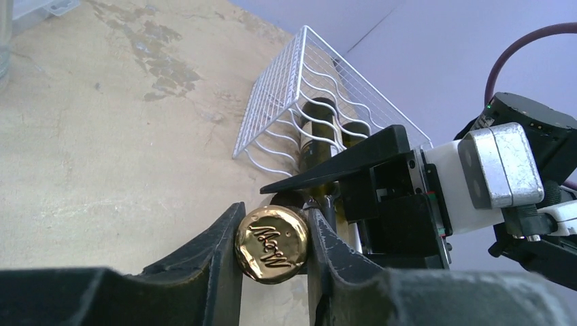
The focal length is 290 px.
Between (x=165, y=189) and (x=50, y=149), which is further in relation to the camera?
(x=165, y=189)

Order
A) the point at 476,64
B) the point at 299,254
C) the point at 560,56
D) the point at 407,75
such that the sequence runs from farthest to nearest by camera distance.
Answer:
1. the point at 407,75
2. the point at 476,64
3. the point at 560,56
4. the point at 299,254

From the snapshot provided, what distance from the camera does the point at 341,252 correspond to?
87mm

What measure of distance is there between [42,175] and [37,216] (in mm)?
40

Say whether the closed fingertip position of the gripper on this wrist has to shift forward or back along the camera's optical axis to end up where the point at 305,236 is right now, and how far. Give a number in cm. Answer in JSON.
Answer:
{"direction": "back", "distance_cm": 3.8}

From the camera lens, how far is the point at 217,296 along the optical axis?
8.4 centimetres

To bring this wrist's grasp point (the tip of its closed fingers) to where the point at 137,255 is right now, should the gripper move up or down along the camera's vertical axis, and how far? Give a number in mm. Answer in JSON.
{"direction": "down", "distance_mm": 66}

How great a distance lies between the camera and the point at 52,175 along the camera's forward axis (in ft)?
0.905

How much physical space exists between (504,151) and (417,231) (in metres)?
0.075

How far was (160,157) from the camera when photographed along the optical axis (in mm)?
360

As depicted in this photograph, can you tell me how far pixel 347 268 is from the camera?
0.074 meters

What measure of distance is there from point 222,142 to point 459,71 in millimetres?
597

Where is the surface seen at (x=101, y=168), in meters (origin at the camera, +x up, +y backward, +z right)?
(-0.005, -0.307, -0.202)

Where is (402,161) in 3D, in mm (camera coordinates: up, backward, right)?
(2, -222, 83)

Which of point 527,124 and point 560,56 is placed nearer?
point 527,124

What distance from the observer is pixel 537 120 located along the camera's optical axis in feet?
0.635

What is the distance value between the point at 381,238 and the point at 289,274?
0.491 ft

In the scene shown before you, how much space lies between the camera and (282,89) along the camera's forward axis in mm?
402

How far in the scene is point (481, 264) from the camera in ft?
2.097

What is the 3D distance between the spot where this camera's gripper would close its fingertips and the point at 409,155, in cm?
11.6

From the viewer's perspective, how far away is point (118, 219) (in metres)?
0.295

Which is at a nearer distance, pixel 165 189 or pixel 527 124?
pixel 527 124

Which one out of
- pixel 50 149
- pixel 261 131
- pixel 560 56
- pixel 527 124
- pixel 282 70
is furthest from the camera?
pixel 560 56

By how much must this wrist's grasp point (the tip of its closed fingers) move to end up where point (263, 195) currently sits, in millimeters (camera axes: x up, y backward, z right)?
(-23, -294, -36)

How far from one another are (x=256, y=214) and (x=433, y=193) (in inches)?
5.53

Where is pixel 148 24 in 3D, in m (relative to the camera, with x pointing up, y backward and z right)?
(0.219, -0.456, -0.225)

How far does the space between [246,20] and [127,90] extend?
39.3 centimetres
